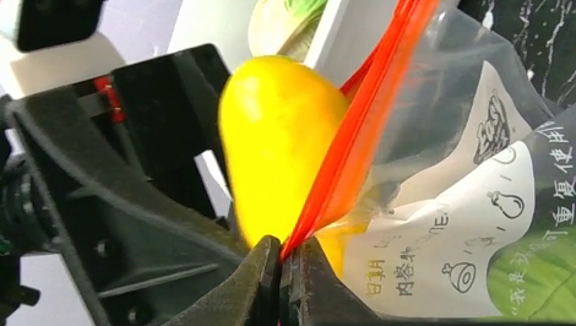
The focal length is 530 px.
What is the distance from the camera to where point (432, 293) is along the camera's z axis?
0.15 metres

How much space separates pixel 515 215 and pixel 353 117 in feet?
0.19

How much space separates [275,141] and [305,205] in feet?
0.13

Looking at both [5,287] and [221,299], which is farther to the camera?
[5,287]

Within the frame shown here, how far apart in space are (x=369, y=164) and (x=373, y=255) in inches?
1.02

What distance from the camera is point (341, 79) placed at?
0.43 m

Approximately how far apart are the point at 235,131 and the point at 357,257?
2.48 inches

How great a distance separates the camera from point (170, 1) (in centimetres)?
74.0

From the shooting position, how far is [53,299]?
2.413ft

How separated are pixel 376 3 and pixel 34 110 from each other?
0.29 meters

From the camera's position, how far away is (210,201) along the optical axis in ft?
0.88

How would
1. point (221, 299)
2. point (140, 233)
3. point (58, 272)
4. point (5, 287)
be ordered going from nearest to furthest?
1. point (221, 299)
2. point (140, 233)
3. point (5, 287)
4. point (58, 272)

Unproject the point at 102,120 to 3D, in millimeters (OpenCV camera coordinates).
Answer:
(-77, -17, 226)

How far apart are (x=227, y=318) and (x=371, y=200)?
76 millimetres

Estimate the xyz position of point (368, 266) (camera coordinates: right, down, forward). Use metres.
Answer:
(0.023, 0.029, 0.147)

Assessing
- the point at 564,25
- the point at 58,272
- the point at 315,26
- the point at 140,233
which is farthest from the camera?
the point at 58,272

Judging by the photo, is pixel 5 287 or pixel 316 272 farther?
pixel 5 287

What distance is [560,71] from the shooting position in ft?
1.26

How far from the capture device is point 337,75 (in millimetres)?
422

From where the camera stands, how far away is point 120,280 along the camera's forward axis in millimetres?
203

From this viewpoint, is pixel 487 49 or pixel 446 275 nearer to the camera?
pixel 446 275

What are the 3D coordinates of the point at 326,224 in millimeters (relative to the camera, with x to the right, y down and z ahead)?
(10, 16, 140)

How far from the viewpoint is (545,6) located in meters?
0.41
